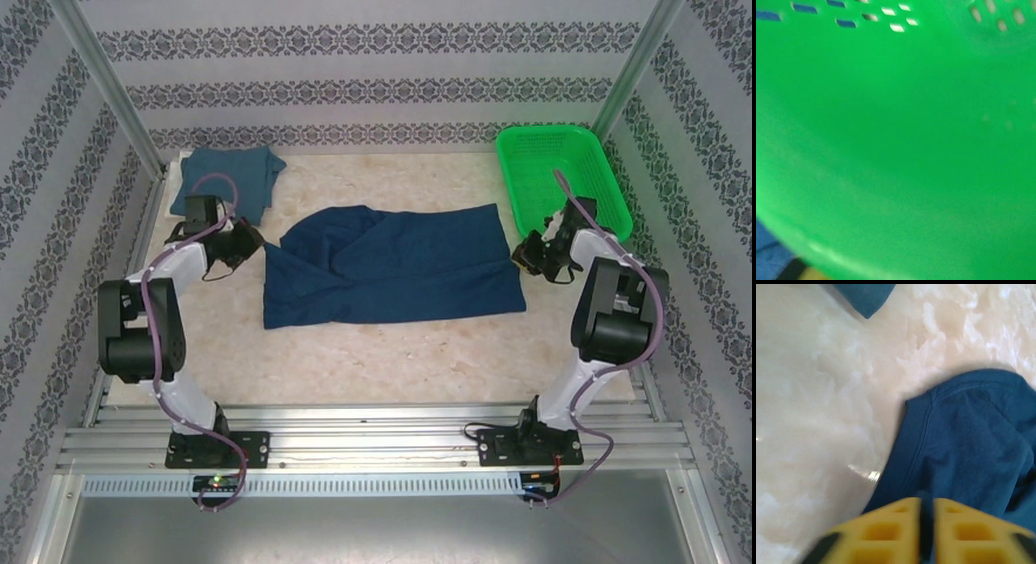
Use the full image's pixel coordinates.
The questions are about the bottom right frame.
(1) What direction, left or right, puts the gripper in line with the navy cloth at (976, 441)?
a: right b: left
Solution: a
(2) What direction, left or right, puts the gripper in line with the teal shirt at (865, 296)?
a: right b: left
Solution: b
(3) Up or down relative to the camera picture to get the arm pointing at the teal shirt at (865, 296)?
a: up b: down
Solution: a
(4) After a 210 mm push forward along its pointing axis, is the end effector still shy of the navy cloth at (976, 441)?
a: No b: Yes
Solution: a
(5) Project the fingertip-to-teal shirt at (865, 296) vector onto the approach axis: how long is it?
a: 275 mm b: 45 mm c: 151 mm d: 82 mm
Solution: d
